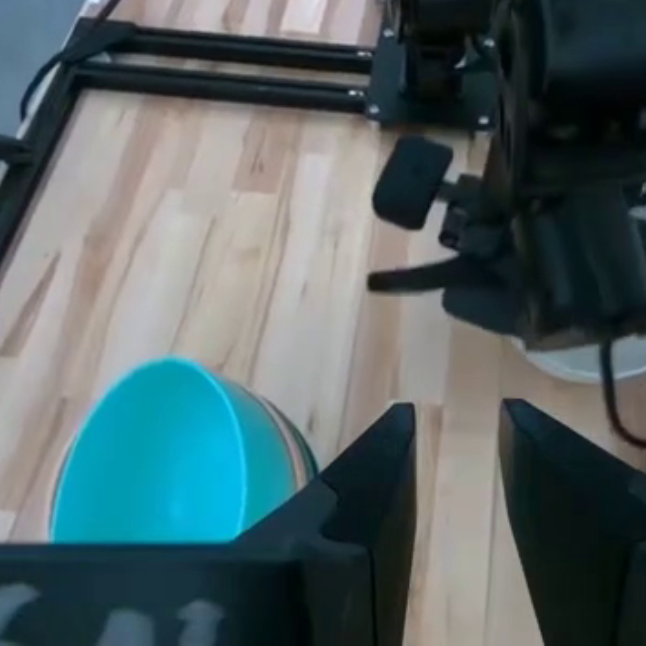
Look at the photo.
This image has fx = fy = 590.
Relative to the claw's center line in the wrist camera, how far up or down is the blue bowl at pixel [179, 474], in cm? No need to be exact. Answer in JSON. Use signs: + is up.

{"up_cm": -13}

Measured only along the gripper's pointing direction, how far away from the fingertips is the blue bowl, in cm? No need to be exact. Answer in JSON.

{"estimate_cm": 18}

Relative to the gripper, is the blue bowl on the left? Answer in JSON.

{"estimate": true}

